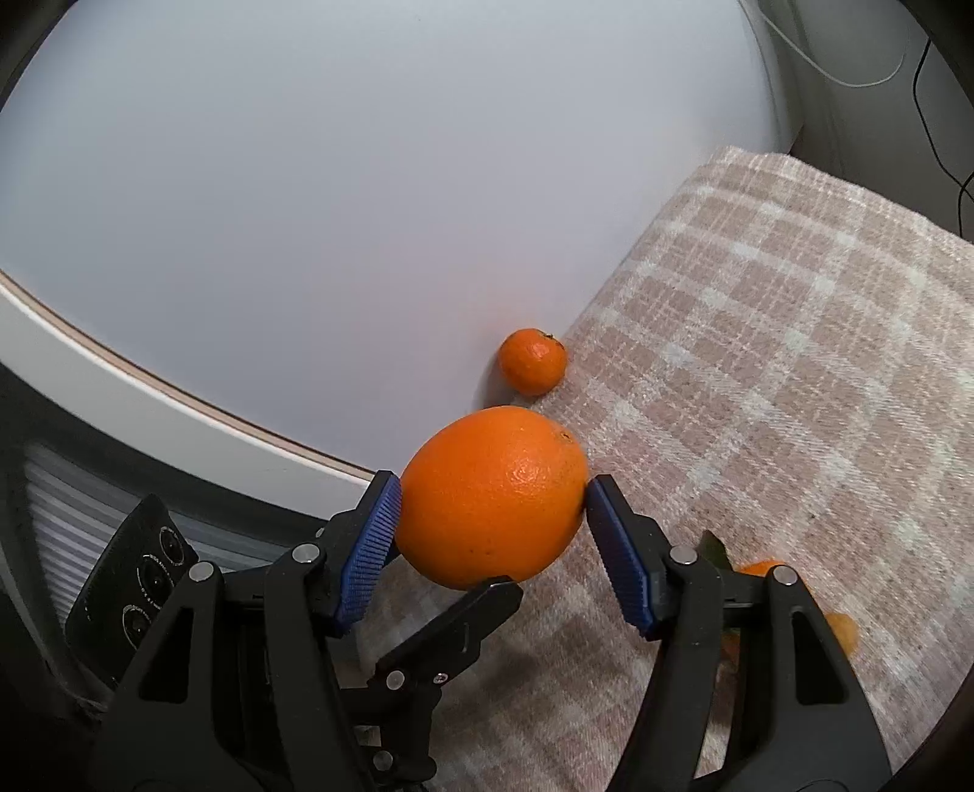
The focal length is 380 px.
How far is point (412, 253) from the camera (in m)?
0.166
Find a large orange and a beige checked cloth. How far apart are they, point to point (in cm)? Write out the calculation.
Large orange: at (495, 488), depth ≈ 10.5 cm
Beige checked cloth: at (769, 381), depth ≈ 12.4 cm
Difference in the image plane ≈ 11.8 cm
Depth difference = 12.4 − 10.5 = 1.9 cm
Total distance = √(difference in the image plane² + depth difference²) = √(11.8² + 1.9²) = 12.0 cm
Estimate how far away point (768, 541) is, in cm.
10.0
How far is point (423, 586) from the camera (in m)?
0.187
